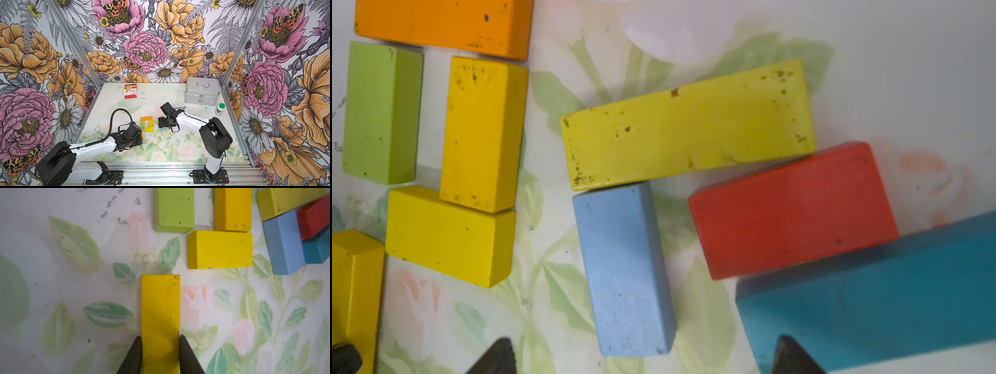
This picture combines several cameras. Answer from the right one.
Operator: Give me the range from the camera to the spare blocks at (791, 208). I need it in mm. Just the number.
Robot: 116
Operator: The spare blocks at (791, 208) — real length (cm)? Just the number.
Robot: 6
